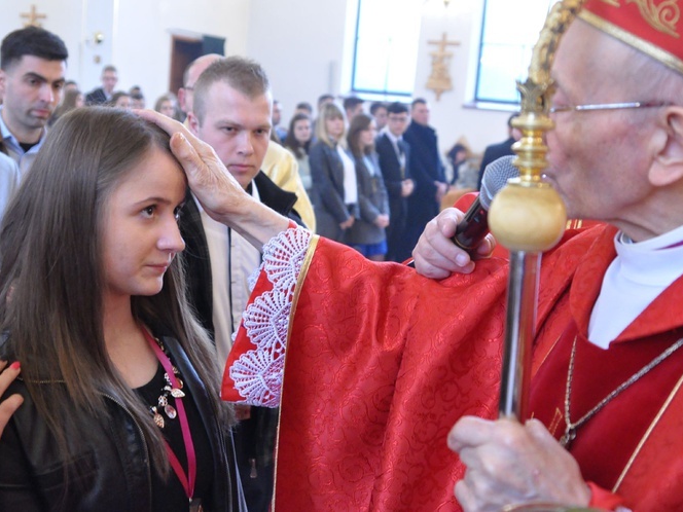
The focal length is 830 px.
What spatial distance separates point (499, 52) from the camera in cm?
1471

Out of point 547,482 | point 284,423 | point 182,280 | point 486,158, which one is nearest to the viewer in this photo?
point 547,482

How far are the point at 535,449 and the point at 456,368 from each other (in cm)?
51

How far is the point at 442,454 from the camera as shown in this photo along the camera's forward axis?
1564mm

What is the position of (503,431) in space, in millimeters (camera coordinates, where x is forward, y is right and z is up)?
(1065, 209, -226)

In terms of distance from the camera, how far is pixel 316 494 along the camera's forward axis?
1676 millimetres

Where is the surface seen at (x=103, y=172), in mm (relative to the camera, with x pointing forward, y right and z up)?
(1772, -512, 180)

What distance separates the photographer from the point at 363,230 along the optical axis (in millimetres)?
7615

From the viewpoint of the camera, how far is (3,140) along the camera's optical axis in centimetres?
368

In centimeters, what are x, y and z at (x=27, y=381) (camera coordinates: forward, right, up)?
(164, -63, -25)

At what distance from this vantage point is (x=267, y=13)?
16177 mm

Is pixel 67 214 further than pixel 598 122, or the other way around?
pixel 67 214

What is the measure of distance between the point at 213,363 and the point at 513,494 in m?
1.13

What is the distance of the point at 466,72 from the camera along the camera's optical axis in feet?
47.5

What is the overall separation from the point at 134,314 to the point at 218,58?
6.42ft

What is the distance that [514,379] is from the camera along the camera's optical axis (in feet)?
3.39

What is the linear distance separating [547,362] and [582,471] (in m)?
0.22

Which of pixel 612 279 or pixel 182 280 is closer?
pixel 612 279

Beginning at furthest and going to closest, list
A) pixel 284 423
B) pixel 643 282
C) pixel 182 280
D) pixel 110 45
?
pixel 110 45
pixel 182 280
pixel 284 423
pixel 643 282

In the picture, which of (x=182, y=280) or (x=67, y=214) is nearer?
(x=67, y=214)

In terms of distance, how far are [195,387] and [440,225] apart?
0.71 m

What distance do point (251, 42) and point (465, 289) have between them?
1552 cm

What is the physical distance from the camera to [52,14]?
1329cm
